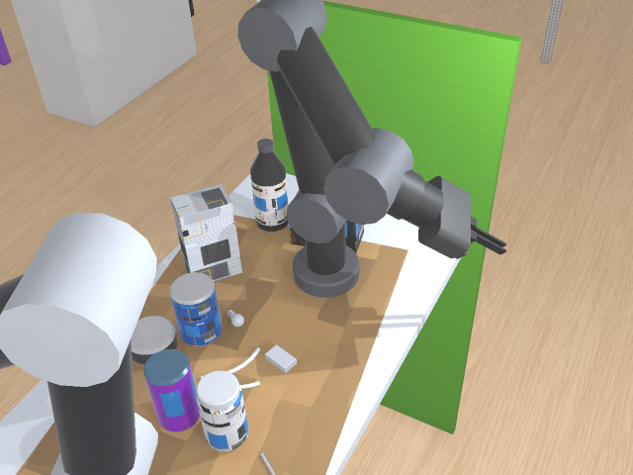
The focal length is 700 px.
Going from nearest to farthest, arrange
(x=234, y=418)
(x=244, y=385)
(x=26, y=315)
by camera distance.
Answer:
(x=26, y=315) < (x=234, y=418) < (x=244, y=385)

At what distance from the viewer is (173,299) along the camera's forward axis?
1.122m

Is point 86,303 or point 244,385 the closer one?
point 86,303

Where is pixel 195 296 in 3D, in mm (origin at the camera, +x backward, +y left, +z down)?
(-1120, 195, 95)

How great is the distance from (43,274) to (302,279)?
712 millimetres

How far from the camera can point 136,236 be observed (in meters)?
0.636

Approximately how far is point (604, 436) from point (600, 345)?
342 millimetres

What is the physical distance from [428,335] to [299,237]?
589 mm

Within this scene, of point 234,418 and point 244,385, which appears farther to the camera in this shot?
point 244,385

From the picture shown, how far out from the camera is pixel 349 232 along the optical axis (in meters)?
1.309

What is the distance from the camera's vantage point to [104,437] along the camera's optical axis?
707mm

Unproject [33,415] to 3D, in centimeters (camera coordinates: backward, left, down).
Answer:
(-109.1, 44.3, 27.8)

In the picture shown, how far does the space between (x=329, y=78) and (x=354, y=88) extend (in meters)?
0.484

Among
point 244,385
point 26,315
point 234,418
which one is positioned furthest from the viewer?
point 244,385

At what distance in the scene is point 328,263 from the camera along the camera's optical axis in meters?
1.237

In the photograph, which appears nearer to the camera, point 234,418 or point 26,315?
point 26,315

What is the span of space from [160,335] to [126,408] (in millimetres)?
454

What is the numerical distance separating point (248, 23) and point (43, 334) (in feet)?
1.854

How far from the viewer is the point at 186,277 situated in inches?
45.43

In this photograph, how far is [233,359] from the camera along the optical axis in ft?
3.807

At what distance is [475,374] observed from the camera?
84.43 inches

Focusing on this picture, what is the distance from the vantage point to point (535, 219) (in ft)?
8.835

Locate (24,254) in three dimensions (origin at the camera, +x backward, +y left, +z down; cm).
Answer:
(-263.5, 110.3, 6.5)
